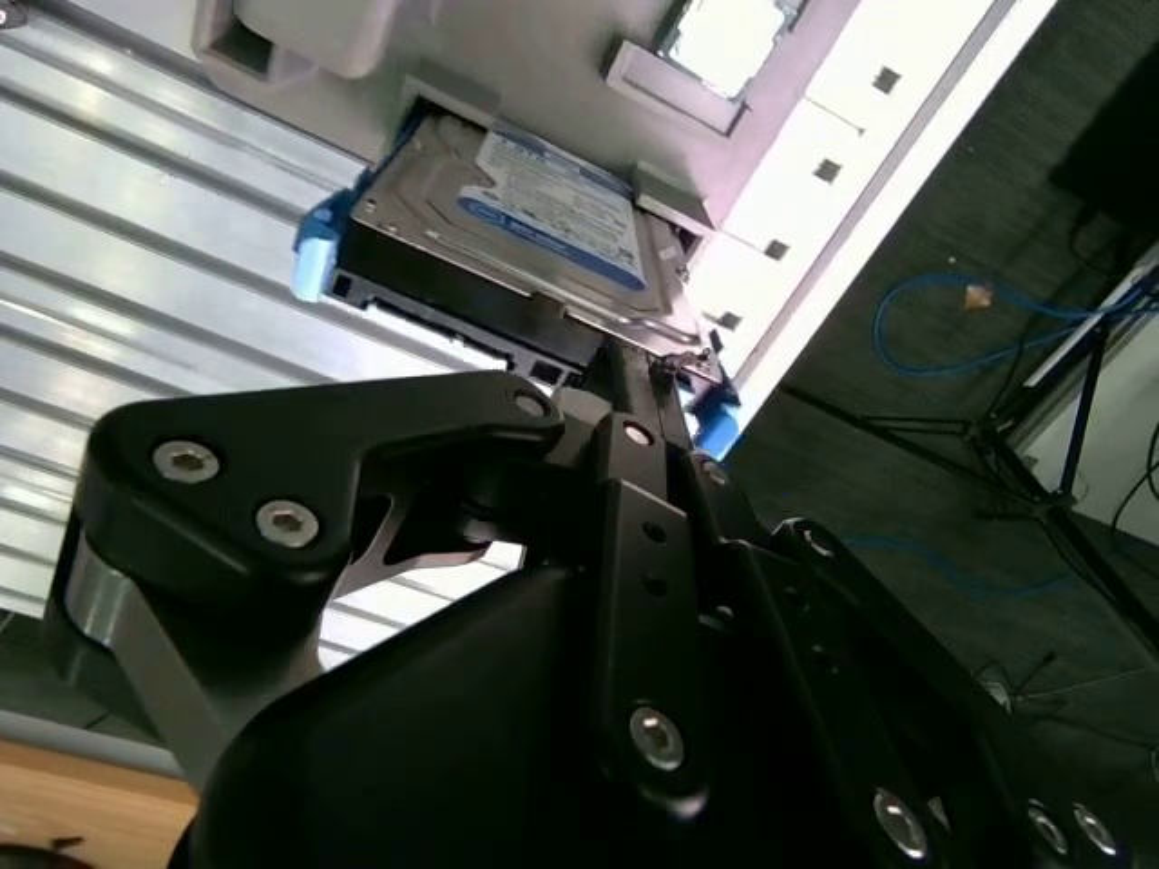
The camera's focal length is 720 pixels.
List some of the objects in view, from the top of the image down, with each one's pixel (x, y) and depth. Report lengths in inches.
silver hard drive: [504, 205]; 8.2 in
black metal stand: [1009, 477]; 43.7 in
blue cable: [962, 582]; 61.2 in

